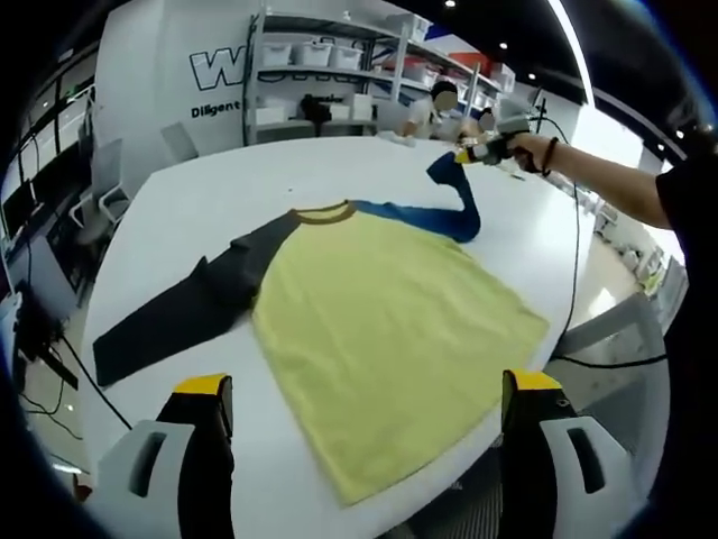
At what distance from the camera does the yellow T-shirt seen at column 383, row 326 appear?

~27.1 cm

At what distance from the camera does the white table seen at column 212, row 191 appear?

~49.8 cm

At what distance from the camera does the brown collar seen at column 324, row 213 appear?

~44.3 cm

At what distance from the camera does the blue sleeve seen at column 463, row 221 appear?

~48.7 cm

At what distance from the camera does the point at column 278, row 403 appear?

~18.7 cm

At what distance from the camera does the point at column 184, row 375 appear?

~18.1 cm

